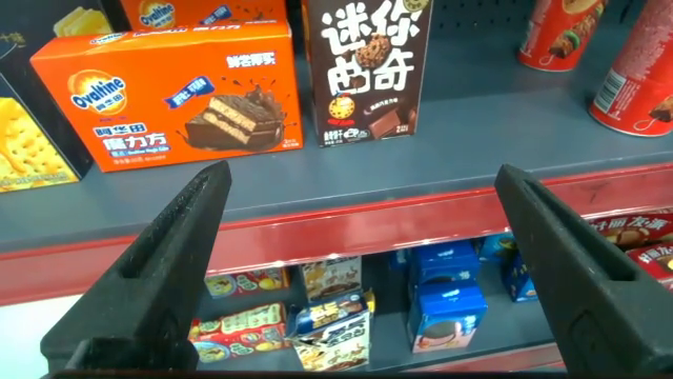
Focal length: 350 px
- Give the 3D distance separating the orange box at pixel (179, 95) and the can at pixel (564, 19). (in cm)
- 41.1 cm.
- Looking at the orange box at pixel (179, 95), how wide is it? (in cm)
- 11.3 cm.
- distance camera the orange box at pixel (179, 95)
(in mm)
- 271 mm.
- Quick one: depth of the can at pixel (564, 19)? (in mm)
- 386 mm.
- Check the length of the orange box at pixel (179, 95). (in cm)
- 18.5 cm.
